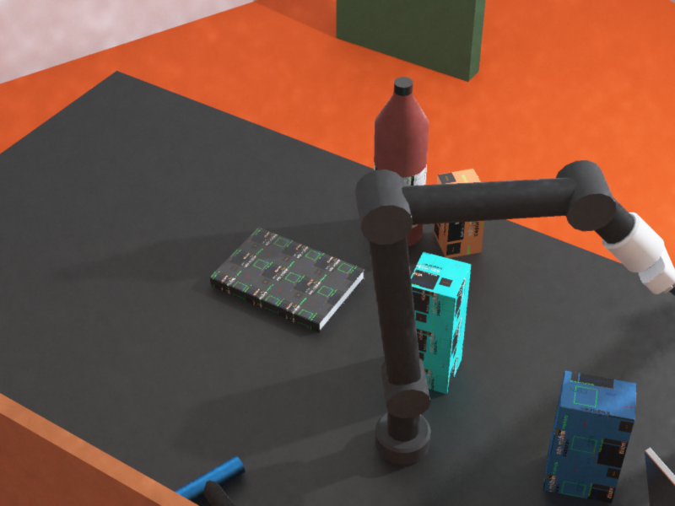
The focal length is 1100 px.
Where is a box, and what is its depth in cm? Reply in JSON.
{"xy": [440, 316], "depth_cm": 155.5}
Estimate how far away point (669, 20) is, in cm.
419.3
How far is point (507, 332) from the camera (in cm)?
175.2
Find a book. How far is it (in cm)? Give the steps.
Location: (288, 278)
Opposite edges: (232, 253), (344, 302)
Span in the image = sqrt((344 - 232)**2 + (302 - 253)**2) = 122 px
Real span ~ 21.5 cm
Distance from the camera = focal length * real span / span in the image = 1100 * 21.5 / 122 = 193.9 cm
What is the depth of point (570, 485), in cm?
150.8
